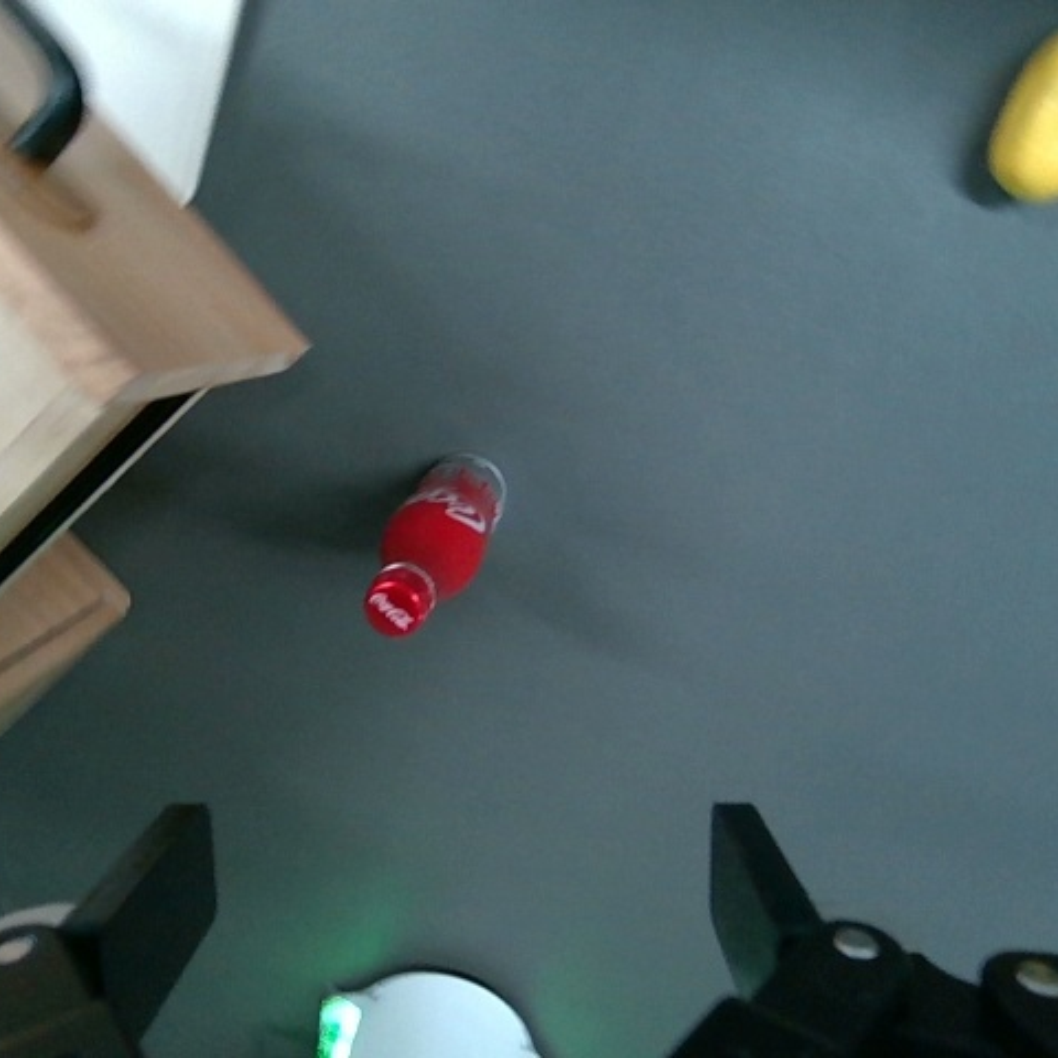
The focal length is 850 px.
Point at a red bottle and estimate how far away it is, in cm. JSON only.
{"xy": [439, 530], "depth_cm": 42.9}
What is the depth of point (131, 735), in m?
0.63
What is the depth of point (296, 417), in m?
0.54
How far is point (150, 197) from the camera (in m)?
0.33
